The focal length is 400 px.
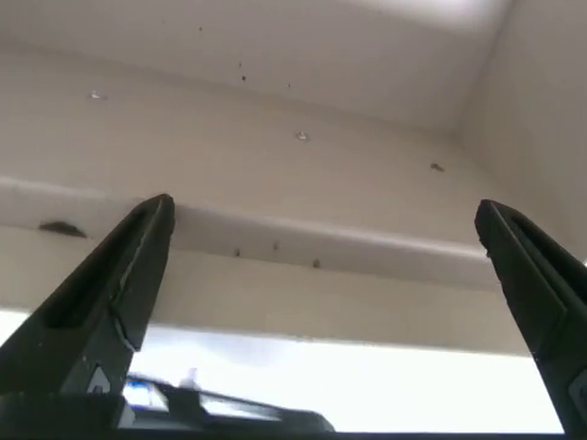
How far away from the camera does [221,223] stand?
0.152 meters

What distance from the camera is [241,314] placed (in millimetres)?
143

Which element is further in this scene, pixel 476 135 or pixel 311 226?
pixel 476 135

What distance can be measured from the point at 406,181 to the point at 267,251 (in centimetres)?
8.1

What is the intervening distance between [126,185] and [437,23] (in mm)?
190

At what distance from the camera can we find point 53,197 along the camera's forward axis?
0.143m

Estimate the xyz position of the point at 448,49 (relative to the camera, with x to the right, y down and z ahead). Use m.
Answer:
(0.091, -0.100, 0.232)

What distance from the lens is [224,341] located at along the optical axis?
0.140 m

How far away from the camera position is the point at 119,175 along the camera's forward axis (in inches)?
5.91

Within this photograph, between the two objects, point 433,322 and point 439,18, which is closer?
point 433,322

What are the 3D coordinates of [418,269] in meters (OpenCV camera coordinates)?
(0.052, 0.021, 0.166)

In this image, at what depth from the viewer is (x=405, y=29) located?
0.226 meters

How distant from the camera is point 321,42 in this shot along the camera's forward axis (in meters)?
0.230

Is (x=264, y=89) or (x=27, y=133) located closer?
(x=27, y=133)

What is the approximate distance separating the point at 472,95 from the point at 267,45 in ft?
0.422

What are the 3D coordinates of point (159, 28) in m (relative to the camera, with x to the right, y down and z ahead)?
(-0.075, -0.107, 0.224)

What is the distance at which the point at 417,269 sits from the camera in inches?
6.55

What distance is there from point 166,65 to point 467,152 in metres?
0.188

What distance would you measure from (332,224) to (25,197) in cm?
11.2

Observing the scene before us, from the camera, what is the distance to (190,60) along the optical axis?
0.235 m
